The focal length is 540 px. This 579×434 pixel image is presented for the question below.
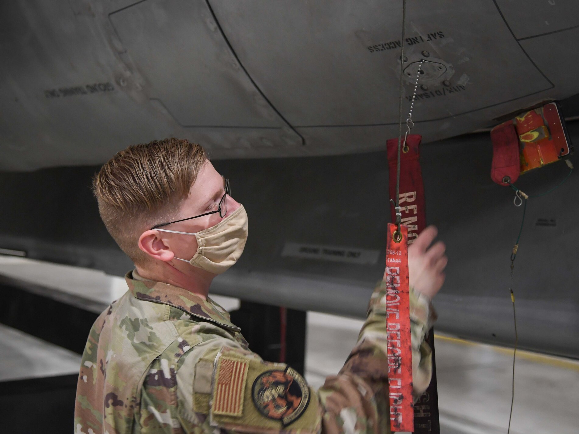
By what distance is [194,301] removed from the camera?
1.08 metres

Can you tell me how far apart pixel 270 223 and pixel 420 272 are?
162cm

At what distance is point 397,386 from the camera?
946mm

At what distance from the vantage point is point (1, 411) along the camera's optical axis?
8.95ft

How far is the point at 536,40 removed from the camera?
1324mm

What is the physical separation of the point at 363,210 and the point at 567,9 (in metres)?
1.17

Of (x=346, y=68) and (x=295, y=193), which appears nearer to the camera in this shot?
(x=346, y=68)

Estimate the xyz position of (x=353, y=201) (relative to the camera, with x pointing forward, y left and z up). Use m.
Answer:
(2.32, -0.28, 0.07)

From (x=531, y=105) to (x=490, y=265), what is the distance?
585 millimetres

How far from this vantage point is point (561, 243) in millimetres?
1694

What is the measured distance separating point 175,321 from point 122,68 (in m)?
1.43

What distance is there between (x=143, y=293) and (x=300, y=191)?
1530 millimetres

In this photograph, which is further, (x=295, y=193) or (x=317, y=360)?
(x=317, y=360)

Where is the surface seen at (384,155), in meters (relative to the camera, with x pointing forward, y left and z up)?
(2.26, -0.40, 0.26)

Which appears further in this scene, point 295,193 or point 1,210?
point 1,210

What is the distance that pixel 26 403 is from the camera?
9.18ft

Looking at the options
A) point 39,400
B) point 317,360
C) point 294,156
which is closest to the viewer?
point 294,156

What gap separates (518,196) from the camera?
1.73 metres

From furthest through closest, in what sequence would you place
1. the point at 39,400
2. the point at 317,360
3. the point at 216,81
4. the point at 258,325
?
the point at 317,360 → the point at 258,325 → the point at 39,400 → the point at 216,81

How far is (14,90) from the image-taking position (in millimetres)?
2697

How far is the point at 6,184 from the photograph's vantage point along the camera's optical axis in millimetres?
4234

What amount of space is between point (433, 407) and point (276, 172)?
156 cm

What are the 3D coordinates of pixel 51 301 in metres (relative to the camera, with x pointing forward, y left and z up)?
(4.87, 2.16, -0.77)
